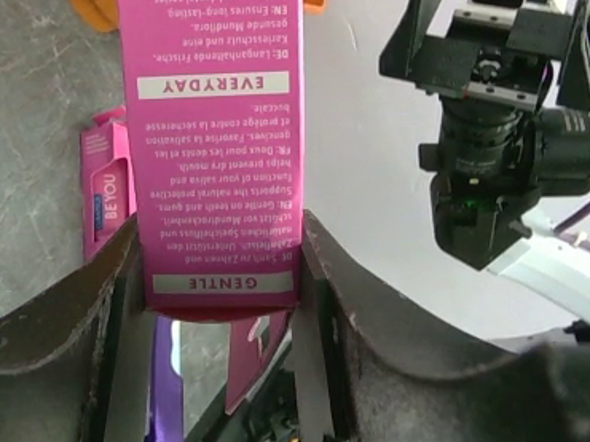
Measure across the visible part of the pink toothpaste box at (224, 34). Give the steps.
Physical size ≈ 3.1 cm
Endpoints: (122, 37), (300, 33)
Size in pixels = √((300 − 122)² + (37 − 33)²) = 178 px
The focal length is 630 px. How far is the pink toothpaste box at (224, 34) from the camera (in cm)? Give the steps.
Distance = focal length × physical size ÷ size in pixels = 630 × 3.1 ÷ 178 = 11.0 cm
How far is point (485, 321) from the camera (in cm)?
97.0
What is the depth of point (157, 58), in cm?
11.1
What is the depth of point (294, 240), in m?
0.119
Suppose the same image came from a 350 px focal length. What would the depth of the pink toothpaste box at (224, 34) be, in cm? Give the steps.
Distance = focal length × physical size ÷ size in pixels = 350 × 3.1 ÷ 178 = 6.1 cm
